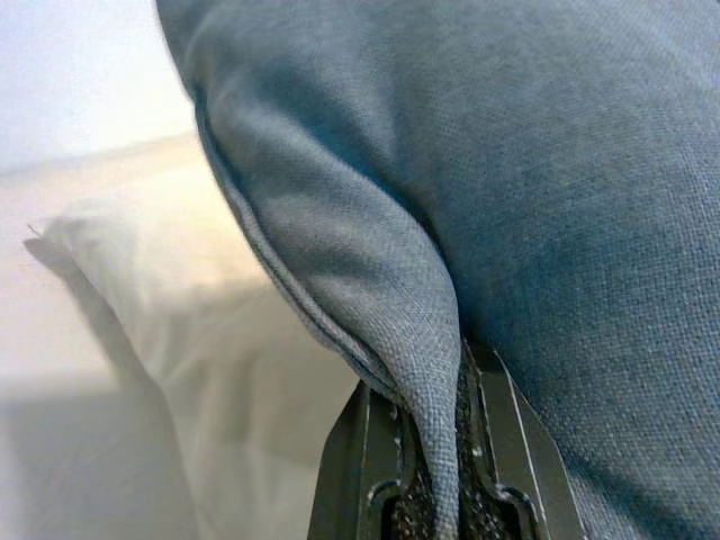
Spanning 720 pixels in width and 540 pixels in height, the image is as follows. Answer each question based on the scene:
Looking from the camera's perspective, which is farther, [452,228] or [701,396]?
[452,228]

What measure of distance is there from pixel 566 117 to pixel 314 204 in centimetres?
5.2

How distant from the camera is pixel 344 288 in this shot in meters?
0.081

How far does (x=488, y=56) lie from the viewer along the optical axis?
0.302 ft

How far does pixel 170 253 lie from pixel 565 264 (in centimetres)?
40.7

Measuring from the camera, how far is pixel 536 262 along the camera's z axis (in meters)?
0.090

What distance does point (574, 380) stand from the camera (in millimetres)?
85

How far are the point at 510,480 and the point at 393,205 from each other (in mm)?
56

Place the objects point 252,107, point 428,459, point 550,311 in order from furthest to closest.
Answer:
point 252,107
point 550,311
point 428,459

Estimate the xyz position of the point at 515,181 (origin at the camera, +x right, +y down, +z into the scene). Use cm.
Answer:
(2.9, -1.7, 9.0)

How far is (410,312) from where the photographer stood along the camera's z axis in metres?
0.079

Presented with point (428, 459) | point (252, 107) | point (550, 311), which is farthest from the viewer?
point (252, 107)

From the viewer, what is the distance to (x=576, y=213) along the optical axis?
3.34 inches

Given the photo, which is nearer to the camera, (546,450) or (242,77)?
(546,450)

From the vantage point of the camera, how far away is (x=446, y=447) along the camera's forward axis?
0.218ft

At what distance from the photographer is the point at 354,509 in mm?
62

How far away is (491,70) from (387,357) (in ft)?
0.203

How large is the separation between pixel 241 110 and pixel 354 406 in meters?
0.080

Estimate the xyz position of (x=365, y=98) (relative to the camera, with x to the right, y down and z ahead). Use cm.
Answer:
(0.0, -4.0, 10.7)

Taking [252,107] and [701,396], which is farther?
[252,107]

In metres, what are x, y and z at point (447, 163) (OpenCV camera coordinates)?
(0.017, -0.022, 0.099)

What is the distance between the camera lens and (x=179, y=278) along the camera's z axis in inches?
15.86
